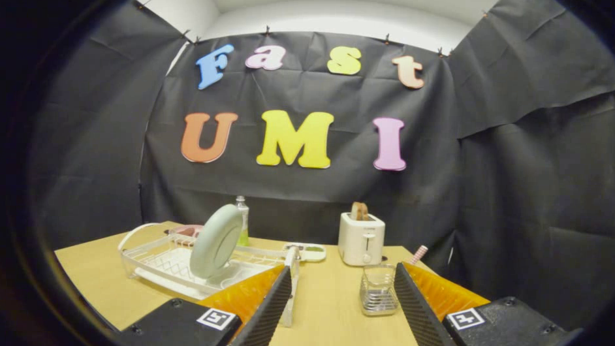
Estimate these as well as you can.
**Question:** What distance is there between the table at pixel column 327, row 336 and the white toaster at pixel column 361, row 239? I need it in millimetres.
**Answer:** 379

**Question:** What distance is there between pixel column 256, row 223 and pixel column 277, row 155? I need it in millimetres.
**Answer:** 376

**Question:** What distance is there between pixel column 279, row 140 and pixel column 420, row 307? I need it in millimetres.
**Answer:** 974

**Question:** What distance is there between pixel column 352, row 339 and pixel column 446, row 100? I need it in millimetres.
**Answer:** 1292

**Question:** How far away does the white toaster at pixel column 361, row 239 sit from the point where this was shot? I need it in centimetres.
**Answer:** 57.7

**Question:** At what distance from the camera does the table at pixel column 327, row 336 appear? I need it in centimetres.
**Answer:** 23.2

